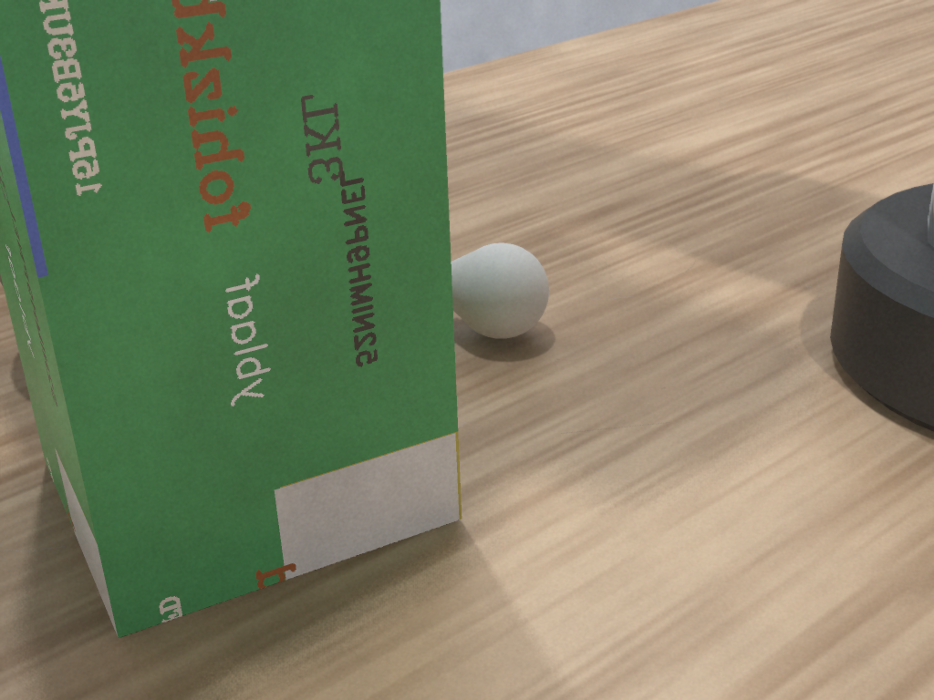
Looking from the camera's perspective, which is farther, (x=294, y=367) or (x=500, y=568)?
(x=500, y=568)

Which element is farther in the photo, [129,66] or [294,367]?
[294,367]

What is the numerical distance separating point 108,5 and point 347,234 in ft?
0.19

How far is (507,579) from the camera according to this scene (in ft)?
0.82

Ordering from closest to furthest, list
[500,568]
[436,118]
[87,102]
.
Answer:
[87,102], [436,118], [500,568]

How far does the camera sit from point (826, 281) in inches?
14.33

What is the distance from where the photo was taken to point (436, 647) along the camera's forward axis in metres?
0.23

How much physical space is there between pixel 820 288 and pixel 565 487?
0.416 ft

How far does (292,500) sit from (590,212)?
204mm

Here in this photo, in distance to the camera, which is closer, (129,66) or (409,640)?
(129,66)

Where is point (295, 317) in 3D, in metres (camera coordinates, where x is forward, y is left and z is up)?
(0.225, 0.032, 0.006)

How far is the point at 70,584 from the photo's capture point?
252 mm

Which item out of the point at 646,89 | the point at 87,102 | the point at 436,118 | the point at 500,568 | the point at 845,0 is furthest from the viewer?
the point at 845,0

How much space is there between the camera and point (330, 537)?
25.0cm

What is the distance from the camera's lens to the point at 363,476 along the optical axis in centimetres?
24.8

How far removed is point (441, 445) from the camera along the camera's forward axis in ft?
0.83

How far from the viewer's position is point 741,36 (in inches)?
23.90

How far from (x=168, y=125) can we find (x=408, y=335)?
6.4 centimetres

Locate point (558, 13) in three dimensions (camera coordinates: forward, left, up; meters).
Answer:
(1.058, -0.079, 0.292)

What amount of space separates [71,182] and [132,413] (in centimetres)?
4.4

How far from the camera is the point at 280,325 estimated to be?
0.22m

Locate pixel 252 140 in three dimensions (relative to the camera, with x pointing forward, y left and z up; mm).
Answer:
(206, 36, 35)

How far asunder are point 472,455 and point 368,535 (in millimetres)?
42
